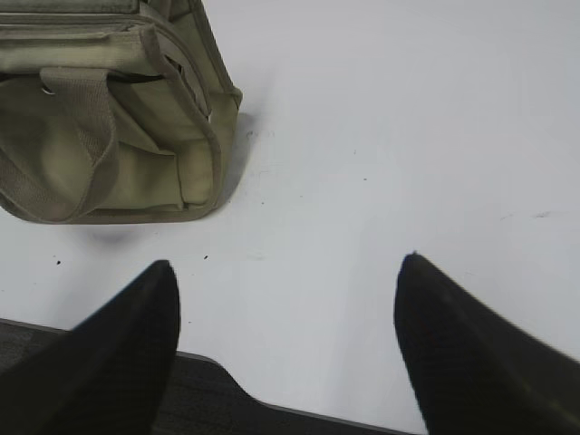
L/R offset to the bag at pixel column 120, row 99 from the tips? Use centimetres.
left by 11.5 centimetres
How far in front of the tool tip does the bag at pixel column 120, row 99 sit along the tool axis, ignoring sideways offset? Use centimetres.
22.4 centimetres
